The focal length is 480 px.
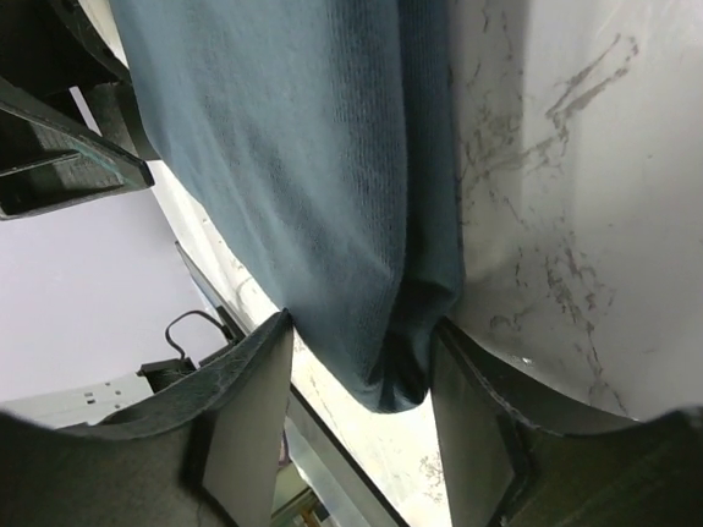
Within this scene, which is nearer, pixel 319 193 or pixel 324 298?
pixel 319 193

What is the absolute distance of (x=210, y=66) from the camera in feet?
0.48

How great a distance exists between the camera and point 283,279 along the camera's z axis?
160 mm

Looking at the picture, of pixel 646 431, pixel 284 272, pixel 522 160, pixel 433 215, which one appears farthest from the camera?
pixel 284 272

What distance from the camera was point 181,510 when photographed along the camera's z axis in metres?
0.06

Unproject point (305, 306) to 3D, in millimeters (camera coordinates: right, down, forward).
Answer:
(-14, 13, 150)

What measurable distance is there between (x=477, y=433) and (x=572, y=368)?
0.04m

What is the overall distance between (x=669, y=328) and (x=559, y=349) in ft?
0.10

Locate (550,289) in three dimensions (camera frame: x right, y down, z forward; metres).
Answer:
(0.043, 0.005, 0.101)

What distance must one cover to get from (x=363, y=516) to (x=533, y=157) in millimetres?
518

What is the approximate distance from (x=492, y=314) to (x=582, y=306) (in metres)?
0.03

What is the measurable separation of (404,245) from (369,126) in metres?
0.03

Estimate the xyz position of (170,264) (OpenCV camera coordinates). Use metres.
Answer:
(-0.331, 0.002, 0.883)

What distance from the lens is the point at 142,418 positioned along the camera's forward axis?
0.236 feet

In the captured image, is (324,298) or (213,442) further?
(324,298)

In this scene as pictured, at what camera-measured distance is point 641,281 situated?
0.08 m

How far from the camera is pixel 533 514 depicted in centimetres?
6.0

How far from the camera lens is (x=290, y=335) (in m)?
0.14

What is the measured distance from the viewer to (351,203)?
0.344 feet

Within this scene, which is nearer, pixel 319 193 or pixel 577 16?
pixel 577 16

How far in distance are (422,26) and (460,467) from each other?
8.6 centimetres

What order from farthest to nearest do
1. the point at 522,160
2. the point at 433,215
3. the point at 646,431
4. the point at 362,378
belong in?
the point at 362,378 → the point at 433,215 → the point at 522,160 → the point at 646,431

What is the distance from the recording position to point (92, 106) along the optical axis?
28.9 cm
